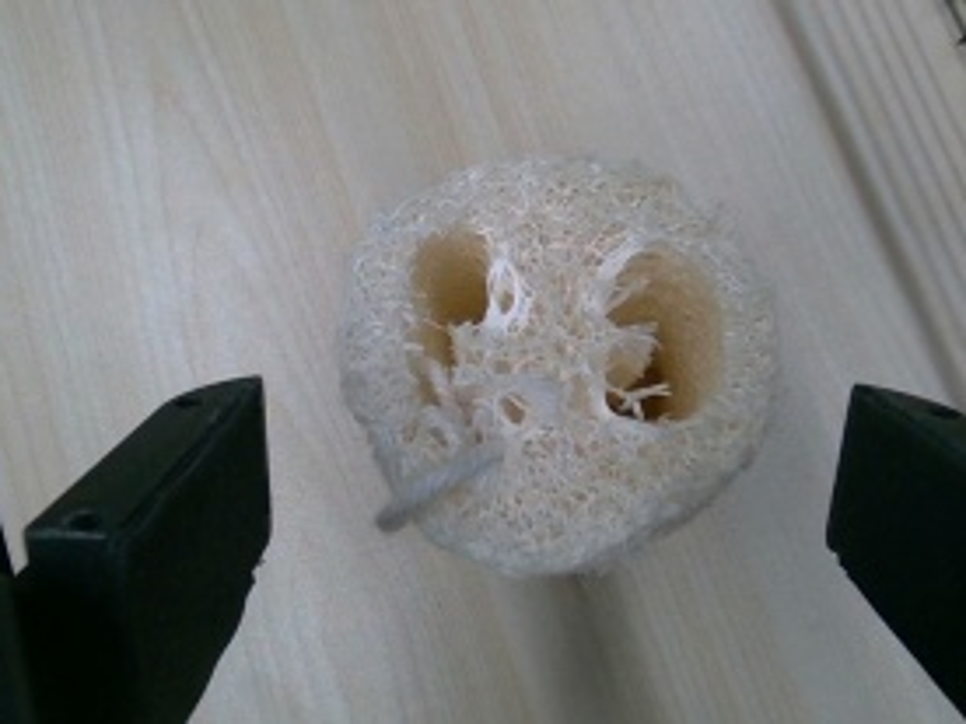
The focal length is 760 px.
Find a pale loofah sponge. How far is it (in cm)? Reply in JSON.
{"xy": [561, 327], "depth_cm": 10.4}
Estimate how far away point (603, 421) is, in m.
0.099
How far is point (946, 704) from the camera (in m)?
0.166
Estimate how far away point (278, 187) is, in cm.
19.0
